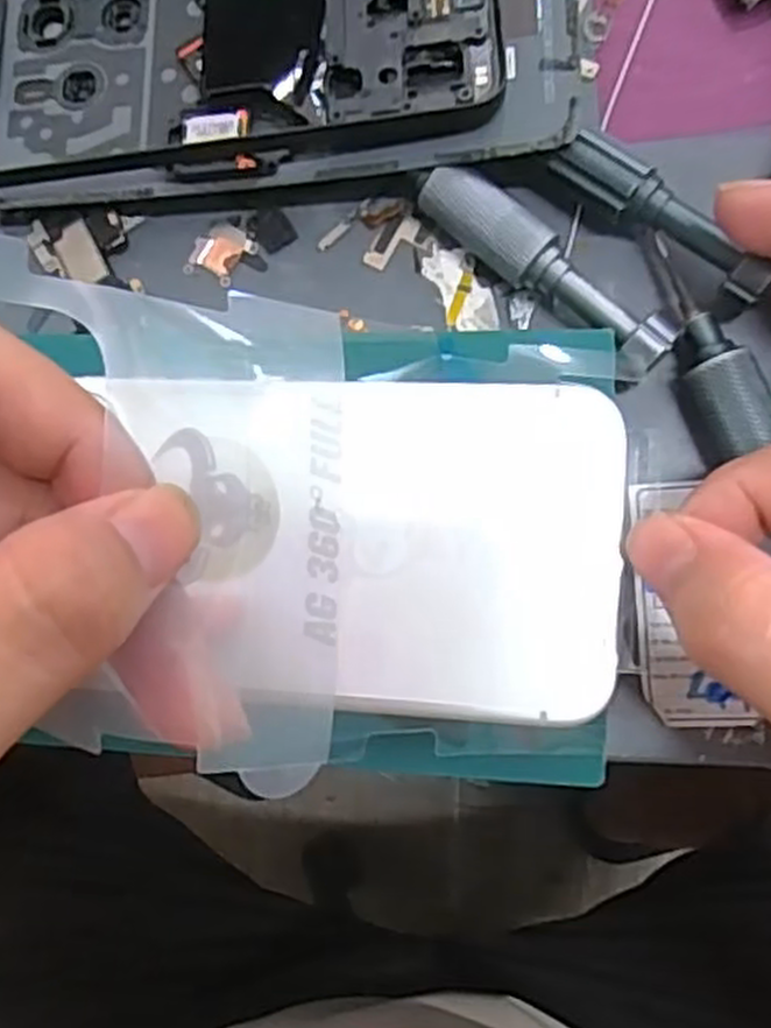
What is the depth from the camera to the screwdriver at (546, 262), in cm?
22.7
